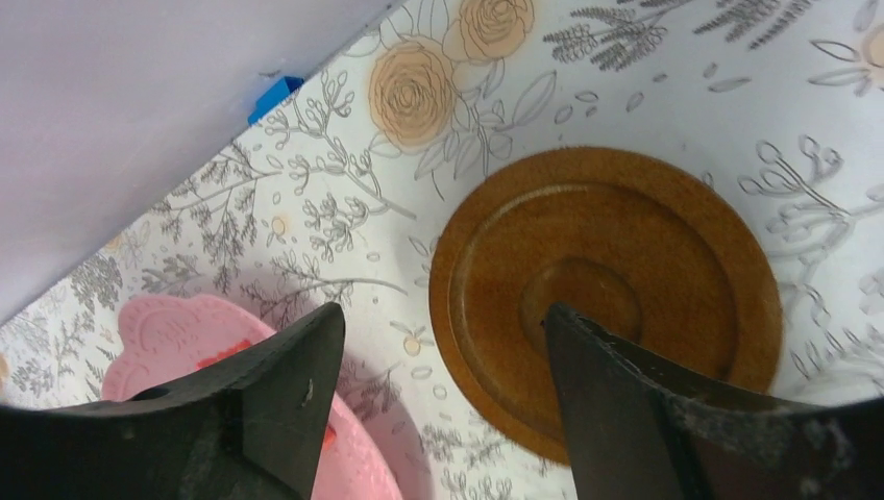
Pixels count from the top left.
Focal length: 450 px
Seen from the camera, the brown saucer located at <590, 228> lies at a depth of 14.0 cm.
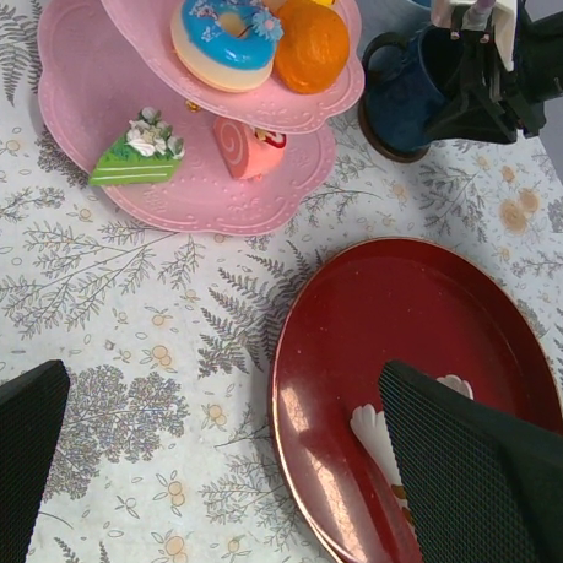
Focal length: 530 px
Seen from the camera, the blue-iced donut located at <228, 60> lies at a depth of 31.6 cm.
